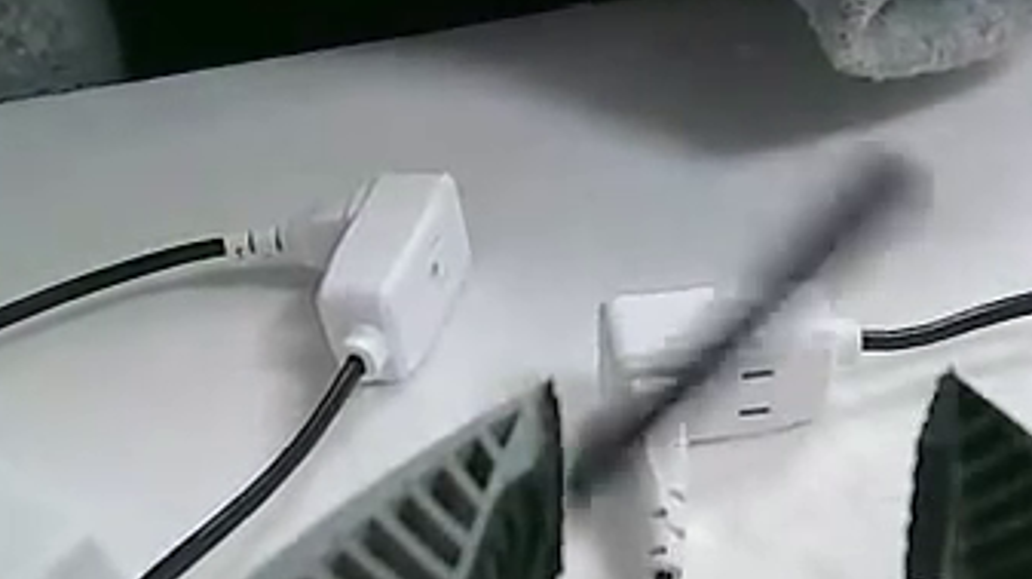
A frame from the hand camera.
Input: To pick up the white plug at 399,268, how wide is it across? Round it.
Output: 1 inch
